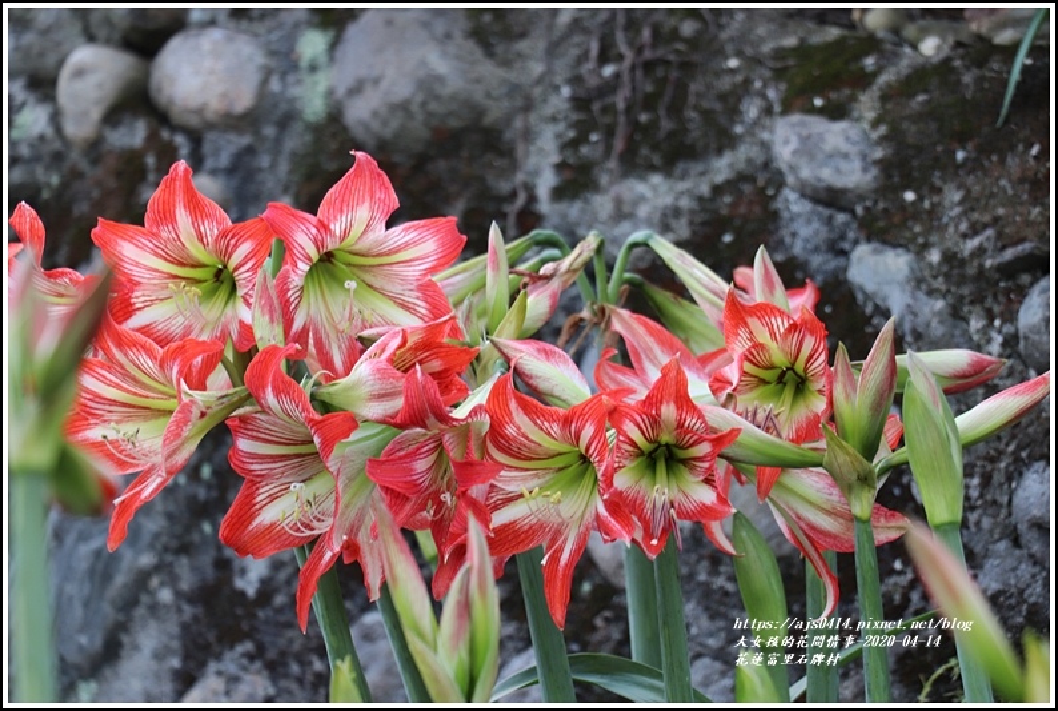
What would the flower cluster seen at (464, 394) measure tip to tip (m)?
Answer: 0.74
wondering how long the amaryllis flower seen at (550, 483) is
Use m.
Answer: 0.18
